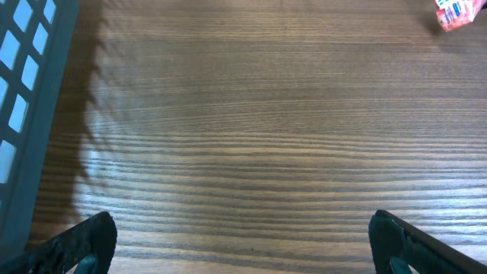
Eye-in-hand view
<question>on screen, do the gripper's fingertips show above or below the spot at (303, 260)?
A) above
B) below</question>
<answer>A</answer>
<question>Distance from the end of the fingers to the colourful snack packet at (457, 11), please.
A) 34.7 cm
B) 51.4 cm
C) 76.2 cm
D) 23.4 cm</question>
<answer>A</answer>
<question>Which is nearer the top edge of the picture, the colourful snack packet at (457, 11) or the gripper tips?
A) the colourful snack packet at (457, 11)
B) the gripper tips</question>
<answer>A</answer>
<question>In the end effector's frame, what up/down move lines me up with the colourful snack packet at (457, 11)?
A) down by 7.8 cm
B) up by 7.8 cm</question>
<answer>B</answer>
